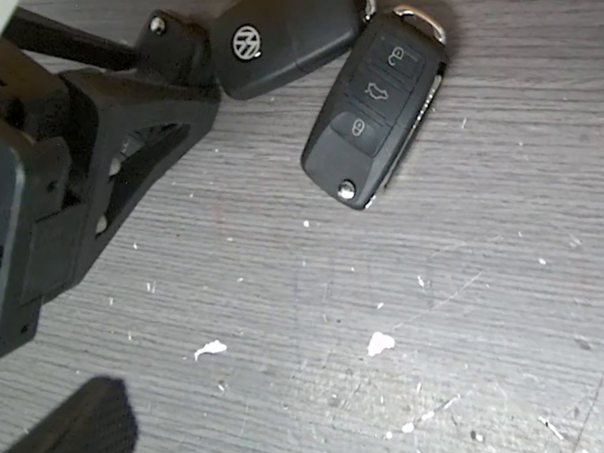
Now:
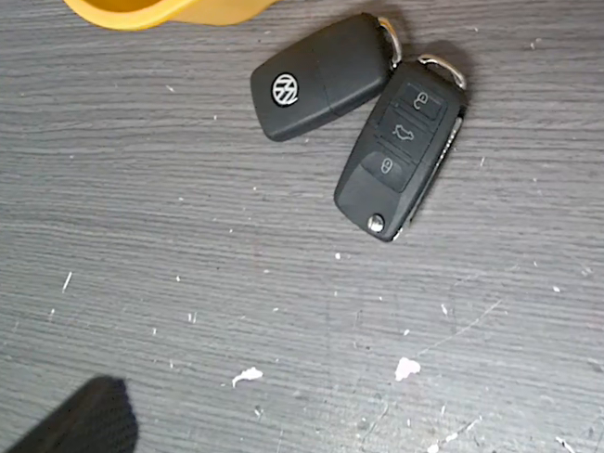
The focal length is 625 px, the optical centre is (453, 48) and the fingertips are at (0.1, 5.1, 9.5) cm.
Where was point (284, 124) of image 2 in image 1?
[246, 82]
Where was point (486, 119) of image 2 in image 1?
[468, 77]
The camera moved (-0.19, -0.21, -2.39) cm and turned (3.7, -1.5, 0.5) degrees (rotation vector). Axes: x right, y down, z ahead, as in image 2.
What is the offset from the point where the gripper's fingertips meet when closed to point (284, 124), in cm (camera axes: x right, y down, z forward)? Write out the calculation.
In image 1: (246, 82)
Lens distortion: small
With the camera's turn undone = (246, 82) rotated by (-3.7, 1.5, -0.5) degrees = (263, 124)
Parallax in x = 263 - 284 = -21 px
Pixels from centre = 263 - 453 = -190 px
Depth = (focal length * move right - pixels from centre * move ahead) / parallax = (625 * (-0.19) - (-190) * (-2.39)) / (-21) = (-118.75 - 454.1) / (-21) = -572.85 / (-21) = 27.3 cm
Right of the camera ≈ -7.4 cm
Down from the camera ≈ 3.1 cm
Offset = (right, down, depth) - fingertips = (-7.4, 3.1, 27.3) - (0.1, 5.1, 9.5) = (-7.5, -2.0, 17.8) cm
If I closed now, would that point be between the fingertips? no
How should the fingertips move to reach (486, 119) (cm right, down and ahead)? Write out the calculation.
In image 1: (468, 77)
Lens distortion: small
With the camera's turn undone = (468, 77) rotated by (-3.7, 1.5, -0.5) degrees = (485, 117)
Parallax in y = 117 - 119 = -2 px, too small to triangulate
Depth ≈ 25.0 cm
Right of the camera = (x - centre x) * depth / focal length = (486 - 453) * 25.0 / 625 = 1.3 cm
Down from the camera = (y - centre y) * depth / focal length = (119 - 48) * 25.0 / 625 = 2.8 cm
Offset = (right, down, depth) - fingertips = (1.3, 2.8, 25.0) - (0.1, 5.1, 9.5) = (1.2, -2.3, 15.5) cm
If I closed now, would that point be between the fingertips? no
